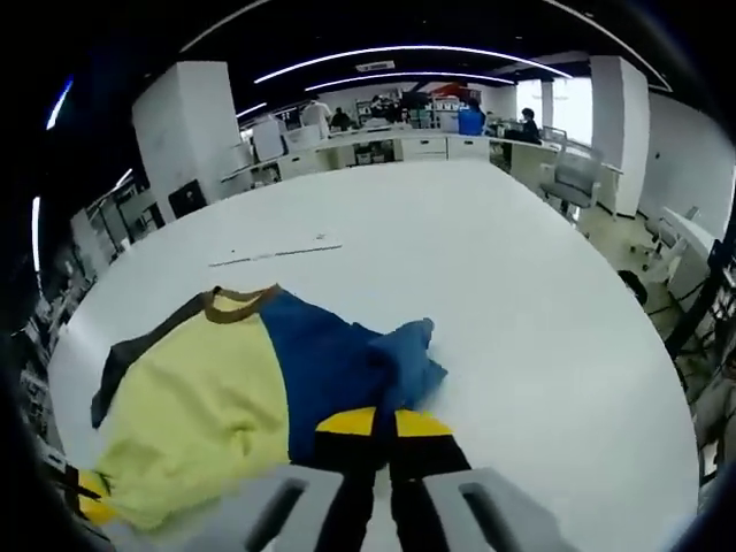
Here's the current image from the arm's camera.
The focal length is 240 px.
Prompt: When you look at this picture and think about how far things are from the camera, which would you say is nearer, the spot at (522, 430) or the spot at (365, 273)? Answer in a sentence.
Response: Of the spot at (522, 430) and the spot at (365, 273), the one in front from the camera's view is the spot at (522, 430).

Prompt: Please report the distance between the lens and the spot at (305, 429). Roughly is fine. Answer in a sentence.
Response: From where the picture was taken, the spot at (305, 429) is about 162 mm away.

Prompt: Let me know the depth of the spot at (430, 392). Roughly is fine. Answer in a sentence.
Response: From the lens, the spot at (430, 392) is about 185 mm away.

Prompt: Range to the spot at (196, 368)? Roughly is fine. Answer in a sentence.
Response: The distance from the camera to the spot at (196, 368) is 217 mm.

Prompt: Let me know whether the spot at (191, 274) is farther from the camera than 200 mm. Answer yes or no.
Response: Yes

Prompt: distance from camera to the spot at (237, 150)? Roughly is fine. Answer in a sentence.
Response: The spot at (237, 150) lies at roughly 1719 mm from the camera.

